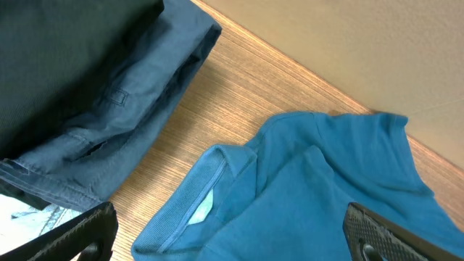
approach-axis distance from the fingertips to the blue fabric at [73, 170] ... 10 cm.
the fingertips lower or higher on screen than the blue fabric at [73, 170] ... Lower.
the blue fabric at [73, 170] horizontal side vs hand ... Left.
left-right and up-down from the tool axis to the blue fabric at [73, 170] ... Left 14 cm and down 5 cm.
